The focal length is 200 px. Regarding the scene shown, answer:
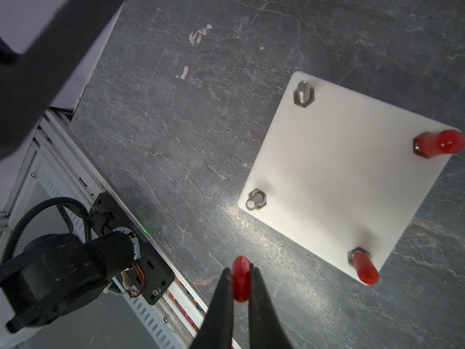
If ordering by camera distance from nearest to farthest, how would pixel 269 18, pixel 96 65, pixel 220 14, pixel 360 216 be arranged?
pixel 360 216 → pixel 269 18 → pixel 220 14 → pixel 96 65

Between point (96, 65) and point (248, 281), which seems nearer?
point (248, 281)

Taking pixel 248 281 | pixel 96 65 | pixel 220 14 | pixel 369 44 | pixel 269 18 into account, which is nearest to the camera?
pixel 248 281

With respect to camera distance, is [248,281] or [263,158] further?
[263,158]

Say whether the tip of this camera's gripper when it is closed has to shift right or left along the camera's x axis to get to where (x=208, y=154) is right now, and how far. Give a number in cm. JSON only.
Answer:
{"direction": "left", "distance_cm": 3.8}

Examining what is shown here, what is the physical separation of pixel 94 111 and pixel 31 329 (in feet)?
0.993

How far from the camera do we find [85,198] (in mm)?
387

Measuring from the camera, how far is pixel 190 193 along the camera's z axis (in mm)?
306

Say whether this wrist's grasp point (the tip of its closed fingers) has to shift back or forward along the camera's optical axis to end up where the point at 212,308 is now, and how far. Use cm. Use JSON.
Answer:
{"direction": "back", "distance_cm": 2.0}

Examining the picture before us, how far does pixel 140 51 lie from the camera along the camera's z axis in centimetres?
31.9

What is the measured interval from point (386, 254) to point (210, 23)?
317mm

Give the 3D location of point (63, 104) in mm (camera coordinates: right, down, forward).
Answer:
(-354, -136, 417)

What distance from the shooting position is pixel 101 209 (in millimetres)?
365

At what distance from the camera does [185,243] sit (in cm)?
31.6

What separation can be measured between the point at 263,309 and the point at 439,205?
0.796ft

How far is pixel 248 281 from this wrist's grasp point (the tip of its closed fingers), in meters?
0.006

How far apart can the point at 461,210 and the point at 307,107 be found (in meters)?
0.205

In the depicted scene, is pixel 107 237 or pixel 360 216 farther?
pixel 107 237

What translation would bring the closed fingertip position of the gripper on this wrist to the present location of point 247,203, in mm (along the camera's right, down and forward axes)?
(8, -27, 60)

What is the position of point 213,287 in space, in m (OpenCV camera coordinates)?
(-0.028, 0.160, 0.304)

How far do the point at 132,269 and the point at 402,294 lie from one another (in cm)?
38.6

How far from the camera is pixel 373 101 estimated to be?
4.88 inches

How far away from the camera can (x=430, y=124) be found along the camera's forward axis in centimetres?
11.4

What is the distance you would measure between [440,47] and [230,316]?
295 millimetres

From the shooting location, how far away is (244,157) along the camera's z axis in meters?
0.270

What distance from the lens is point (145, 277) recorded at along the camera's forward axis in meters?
0.338

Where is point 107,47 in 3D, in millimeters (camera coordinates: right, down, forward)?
(-216, -206, 342)
